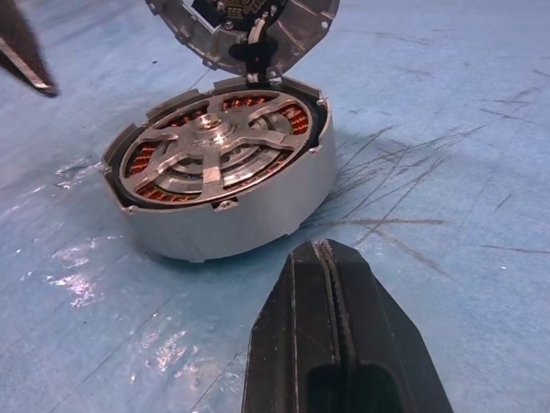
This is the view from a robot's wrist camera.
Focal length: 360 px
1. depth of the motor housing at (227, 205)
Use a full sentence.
The estimated depth of the motor housing at (227, 205) from the camera is 0.112 meters.
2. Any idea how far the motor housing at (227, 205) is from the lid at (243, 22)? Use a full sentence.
The segment joining the motor housing at (227, 205) and the lid at (243, 22) has a length of 0.090 meters.
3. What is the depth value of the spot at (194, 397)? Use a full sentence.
The range from the camera to the spot at (194, 397) is 0.102 meters.
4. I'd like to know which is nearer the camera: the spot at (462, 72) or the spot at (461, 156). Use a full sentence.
Between the spot at (461, 156) and the spot at (462, 72), the nearer to the camera turns out to be the spot at (461, 156).
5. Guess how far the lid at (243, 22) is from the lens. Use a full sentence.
The camera depth at the lid at (243, 22) is 0.156 meters.
